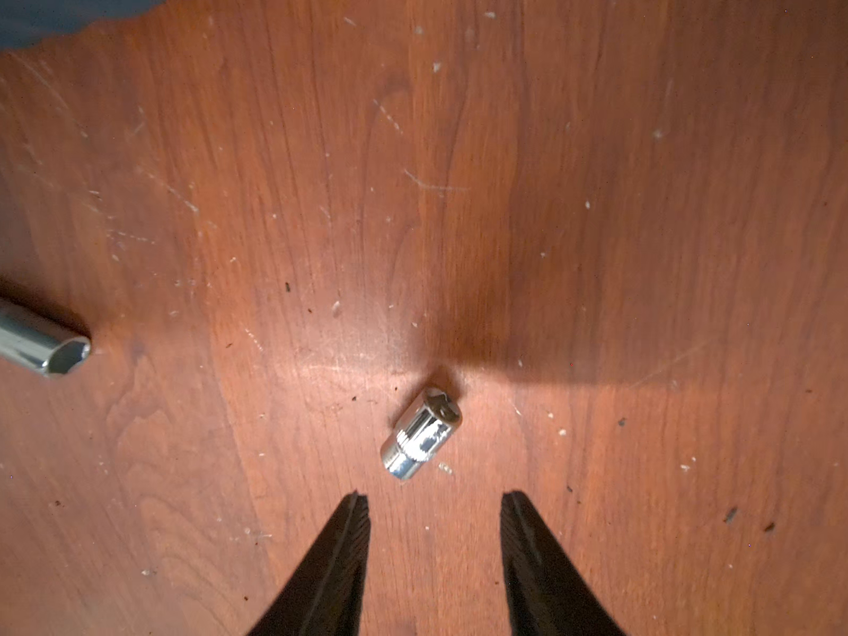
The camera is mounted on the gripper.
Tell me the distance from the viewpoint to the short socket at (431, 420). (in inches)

4.5

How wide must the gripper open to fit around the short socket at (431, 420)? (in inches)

0.6

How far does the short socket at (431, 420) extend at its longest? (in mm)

31

